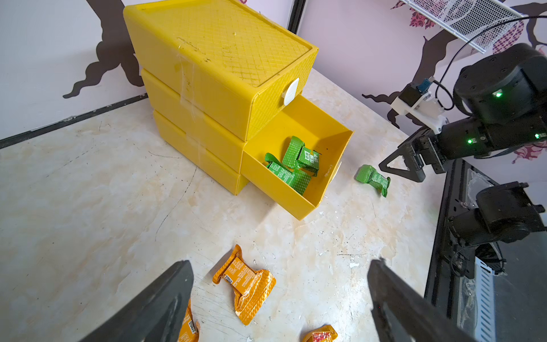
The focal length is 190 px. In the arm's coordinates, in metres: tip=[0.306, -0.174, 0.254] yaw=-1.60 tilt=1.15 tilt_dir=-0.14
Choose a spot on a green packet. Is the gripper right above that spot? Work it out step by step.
Green packet: at (297, 178)
Spot straight below the gripper: (240, 306)
Offset right in the image ≈ 0.071 m
Offset up in the image ≈ 0.160 m
Image right, in the arm's axes = (cos(yaw), sin(yaw)) = (cos(-1.60), sin(-1.60)) = (-0.029, -1.000)
Image up, in the arm's axes = (-sin(yaw), cos(yaw)) = (1.000, -0.029)
Move = offset right * image right + offset up * image up = 0.071 * (-0.029, -1.000) + 0.160 * (1.000, -0.029) = (0.158, -0.076) m
Goal = tip + move = (0.306, -0.174) + (0.158, -0.076) = (0.464, -0.250) m
Distance to move = sqrt(0.158^2 + (-0.076)^2) = 0.175 m
Lined up (within 0.02 m)? 0.175 >= 0.02, so no
